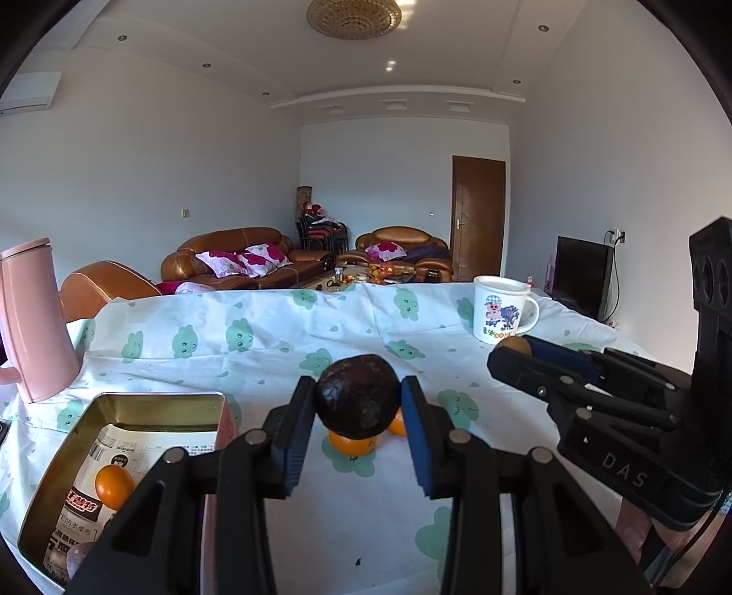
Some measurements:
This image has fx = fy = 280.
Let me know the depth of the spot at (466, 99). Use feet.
about 9.3 feet
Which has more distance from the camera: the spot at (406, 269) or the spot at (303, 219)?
the spot at (303, 219)
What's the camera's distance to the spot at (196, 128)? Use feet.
about 7.3 feet
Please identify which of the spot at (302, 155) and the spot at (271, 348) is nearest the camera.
the spot at (271, 348)
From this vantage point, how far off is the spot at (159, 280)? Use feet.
about 7.3 feet
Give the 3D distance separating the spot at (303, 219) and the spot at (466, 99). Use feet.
about 10.3 feet
